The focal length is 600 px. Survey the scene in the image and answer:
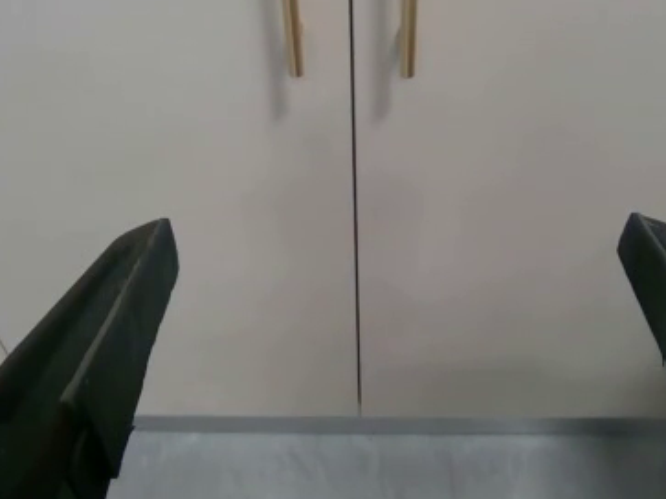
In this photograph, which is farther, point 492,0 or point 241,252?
point 241,252

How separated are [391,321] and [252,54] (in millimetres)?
321

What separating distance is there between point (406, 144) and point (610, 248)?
23.4cm

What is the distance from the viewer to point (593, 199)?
52.9 centimetres

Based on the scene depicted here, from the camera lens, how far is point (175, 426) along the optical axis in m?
0.87

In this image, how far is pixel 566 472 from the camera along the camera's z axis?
0.80 meters

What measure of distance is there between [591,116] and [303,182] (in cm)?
24.7

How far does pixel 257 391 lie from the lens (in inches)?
28.91

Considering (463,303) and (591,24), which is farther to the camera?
(463,303)

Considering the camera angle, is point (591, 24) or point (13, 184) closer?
point (591, 24)

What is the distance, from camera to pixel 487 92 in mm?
467

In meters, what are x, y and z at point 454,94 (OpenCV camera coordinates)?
(0.096, -0.123, 0.469)

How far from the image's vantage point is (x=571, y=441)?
838 millimetres

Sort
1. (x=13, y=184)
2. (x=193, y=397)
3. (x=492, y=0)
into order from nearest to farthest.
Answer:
(x=492, y=0), (x=13, y=184), (x=193, y=397)

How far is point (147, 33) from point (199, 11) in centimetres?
4.4

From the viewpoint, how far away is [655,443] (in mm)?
828

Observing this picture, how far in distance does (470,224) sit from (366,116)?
0.15 meters

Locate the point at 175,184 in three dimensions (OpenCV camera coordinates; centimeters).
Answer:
(-14.0, -5.8, 53.4)

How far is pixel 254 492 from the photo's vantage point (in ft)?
2.65

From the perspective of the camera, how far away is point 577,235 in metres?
0.56

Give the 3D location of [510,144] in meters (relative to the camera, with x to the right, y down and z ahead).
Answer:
(0.150, -0.089, 0.495)

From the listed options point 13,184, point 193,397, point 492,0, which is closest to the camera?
point 492,0

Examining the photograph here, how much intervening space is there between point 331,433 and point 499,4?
64.3 cm
